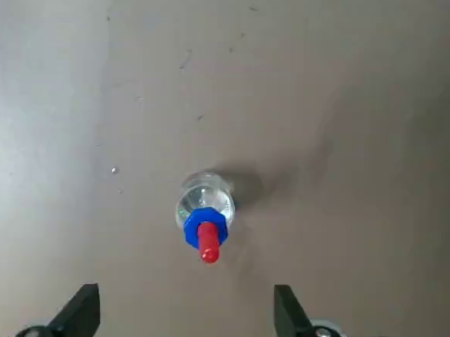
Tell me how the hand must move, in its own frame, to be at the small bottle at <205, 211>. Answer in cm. Shift 0.8 centimetres right, 2.3 centimetres up and 8.5 centimetres forward.
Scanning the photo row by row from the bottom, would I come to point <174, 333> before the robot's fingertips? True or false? True.
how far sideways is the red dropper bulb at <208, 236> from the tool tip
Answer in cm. 1.1 centimetres right, roughly.
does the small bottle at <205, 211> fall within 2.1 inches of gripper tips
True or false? false
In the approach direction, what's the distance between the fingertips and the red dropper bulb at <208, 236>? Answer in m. It's 0.064 metres.
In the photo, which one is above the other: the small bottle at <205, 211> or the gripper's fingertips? In the photo, the small bottle at <205, 211> is above the gripper's fingertips.
